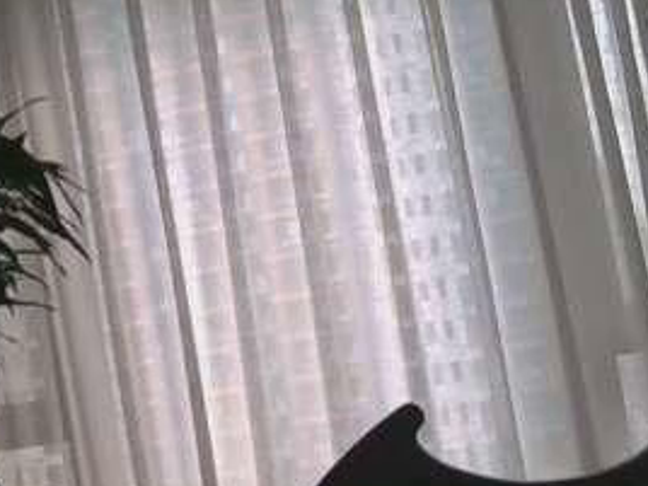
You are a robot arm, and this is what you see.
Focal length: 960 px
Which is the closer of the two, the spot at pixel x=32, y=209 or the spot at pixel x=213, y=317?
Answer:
spot at pixel x=32, y=209
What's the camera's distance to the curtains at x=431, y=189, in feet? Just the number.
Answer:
8.0
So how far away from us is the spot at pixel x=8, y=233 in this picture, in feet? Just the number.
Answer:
7.1
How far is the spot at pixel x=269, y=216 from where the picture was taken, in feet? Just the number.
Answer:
8.0
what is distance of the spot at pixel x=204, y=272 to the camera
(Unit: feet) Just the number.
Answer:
8.0
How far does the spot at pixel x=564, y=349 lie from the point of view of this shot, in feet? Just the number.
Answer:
7.8
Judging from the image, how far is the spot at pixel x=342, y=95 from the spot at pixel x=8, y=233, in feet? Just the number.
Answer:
3.0
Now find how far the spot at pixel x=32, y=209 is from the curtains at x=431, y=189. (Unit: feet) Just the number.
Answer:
3.2
